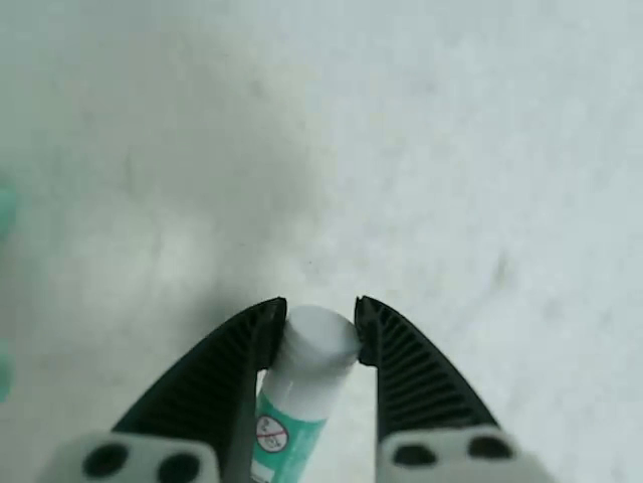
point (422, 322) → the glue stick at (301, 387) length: 64 mm.
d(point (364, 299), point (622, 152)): 104 mm.
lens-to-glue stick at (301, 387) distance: 123 mm.
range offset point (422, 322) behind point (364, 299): 37 mm.
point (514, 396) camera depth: 178 mm.
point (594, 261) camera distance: 165 mm.
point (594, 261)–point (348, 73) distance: 110 mm.
